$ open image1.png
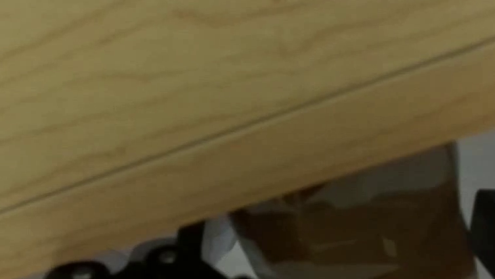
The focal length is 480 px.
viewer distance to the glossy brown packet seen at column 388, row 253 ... 0.14 m.
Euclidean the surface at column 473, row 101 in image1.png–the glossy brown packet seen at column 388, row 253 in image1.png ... 0.07 m.
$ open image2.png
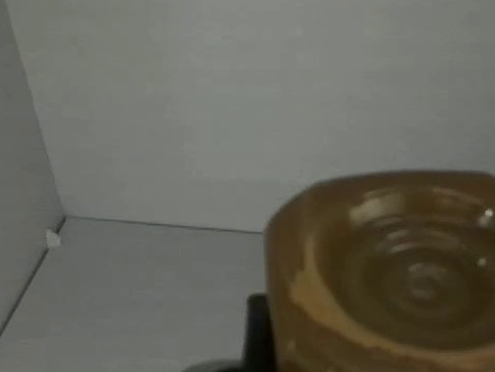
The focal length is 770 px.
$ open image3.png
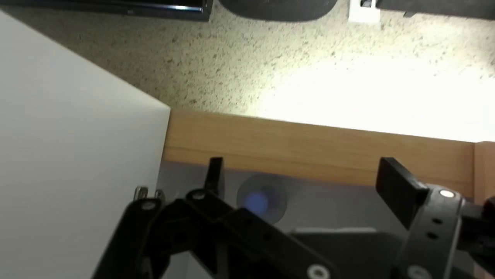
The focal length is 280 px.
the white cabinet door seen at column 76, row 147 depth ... 0.22 m.
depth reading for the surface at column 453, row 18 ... 0.65 m.
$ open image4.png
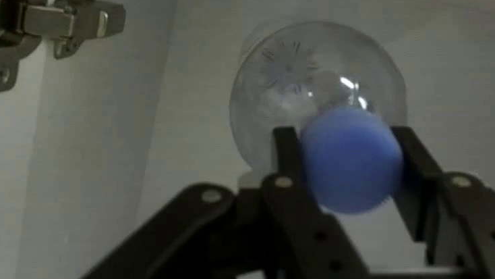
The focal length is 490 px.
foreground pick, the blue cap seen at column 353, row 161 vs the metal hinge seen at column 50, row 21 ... The blue cap.
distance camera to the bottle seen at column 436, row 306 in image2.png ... 0.13 m.
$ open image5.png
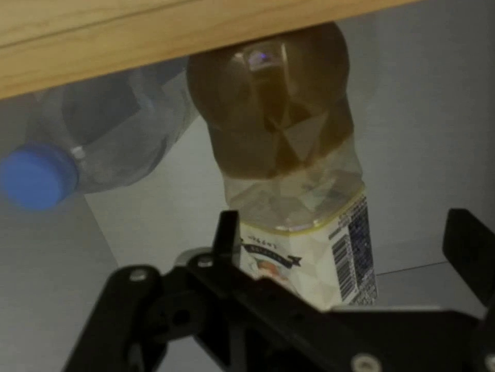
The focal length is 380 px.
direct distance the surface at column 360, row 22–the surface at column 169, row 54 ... 0.31 m.
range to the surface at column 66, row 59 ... 0.14 m.
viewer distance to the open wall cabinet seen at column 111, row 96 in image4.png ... 0.37 m.
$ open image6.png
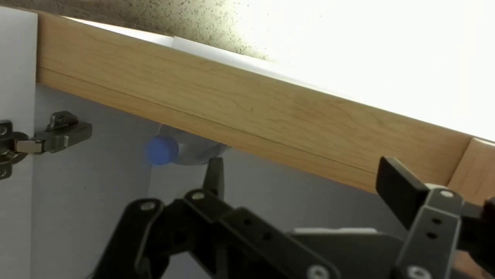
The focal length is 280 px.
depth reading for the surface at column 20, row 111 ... 0.28 m.
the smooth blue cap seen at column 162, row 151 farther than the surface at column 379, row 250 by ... 0.21 m.
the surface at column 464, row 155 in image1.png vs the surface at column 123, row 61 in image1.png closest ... The surface at column 123, row 61 in image1.png.
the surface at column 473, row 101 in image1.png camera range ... 0.08 m.
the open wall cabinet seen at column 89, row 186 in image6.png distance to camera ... 0.42 m.
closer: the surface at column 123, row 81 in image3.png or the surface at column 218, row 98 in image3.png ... The surface at column 123, row 81 in image3.png.
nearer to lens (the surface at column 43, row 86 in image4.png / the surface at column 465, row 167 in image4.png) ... The surface at column 43, row 86 in image4.png.
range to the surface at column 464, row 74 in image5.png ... 0.40 m.
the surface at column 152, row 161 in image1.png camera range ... 0.09 m.
